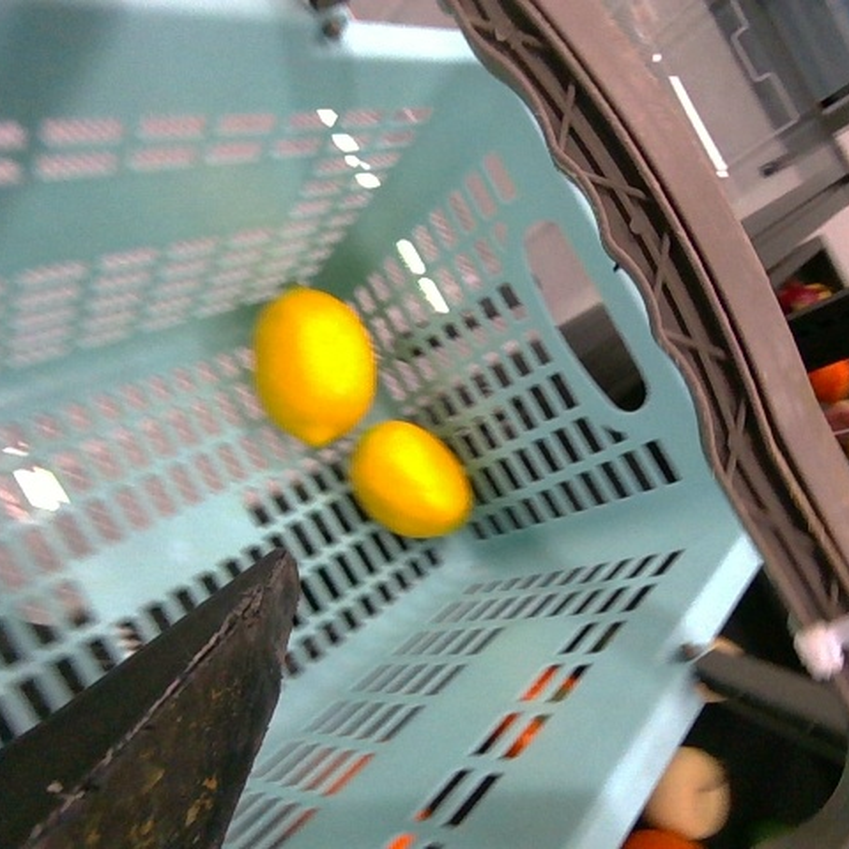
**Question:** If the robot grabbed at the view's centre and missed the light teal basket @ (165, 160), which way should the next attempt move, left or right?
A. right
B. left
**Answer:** B

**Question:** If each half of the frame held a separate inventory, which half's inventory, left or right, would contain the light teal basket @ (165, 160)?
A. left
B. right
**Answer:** A

